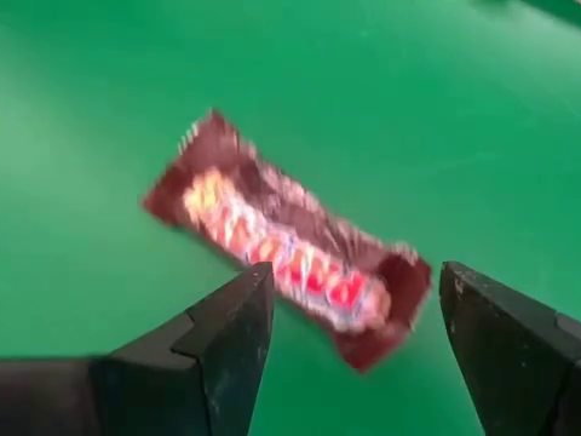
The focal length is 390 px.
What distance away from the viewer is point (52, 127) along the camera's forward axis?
0.17 meters

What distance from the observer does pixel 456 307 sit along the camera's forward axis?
0.09 m

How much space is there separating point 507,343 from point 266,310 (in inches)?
2.06

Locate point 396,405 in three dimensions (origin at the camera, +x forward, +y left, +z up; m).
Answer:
(0.131, -0.036, -0.064)

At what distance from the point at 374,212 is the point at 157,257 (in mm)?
83

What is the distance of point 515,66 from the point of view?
0.570 ft

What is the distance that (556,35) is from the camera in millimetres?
179

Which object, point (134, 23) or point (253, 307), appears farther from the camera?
point (134, 23)

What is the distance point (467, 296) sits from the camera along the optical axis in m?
0.09

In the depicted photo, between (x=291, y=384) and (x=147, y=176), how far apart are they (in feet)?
0.32

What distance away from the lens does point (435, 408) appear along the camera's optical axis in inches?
5.13

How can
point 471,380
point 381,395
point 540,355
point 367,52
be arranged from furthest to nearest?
1. point 367,52
2. point 381,395
3. point 471,380
4. point 540,355

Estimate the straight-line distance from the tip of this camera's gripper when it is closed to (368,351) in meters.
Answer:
0.03

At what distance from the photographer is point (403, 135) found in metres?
0.16

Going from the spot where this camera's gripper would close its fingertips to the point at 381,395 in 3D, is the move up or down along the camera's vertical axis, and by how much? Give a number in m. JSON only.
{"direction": "down", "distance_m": 0.043}

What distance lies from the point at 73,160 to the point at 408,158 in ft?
0.44

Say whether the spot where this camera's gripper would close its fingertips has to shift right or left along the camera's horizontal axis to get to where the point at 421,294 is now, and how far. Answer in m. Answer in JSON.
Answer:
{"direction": "right", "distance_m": 0.022}

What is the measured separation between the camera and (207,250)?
149 mm

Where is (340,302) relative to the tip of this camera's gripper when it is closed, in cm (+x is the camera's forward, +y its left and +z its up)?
(1.1, 0.3, -0.8)

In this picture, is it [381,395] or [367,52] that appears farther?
[367,52]

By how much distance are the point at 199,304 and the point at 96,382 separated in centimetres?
4.3

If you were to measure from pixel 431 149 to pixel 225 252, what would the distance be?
9.5cm

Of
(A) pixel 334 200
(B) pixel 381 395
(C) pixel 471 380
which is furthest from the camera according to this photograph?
(A) pixel 334 200

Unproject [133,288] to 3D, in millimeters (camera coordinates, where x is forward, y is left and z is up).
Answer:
(145, 56, -25)

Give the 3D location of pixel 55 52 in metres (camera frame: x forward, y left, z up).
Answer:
(0.179, 0.103, 0.073)

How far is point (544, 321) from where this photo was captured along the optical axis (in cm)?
6.8

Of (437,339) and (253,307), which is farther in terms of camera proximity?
(437,339)
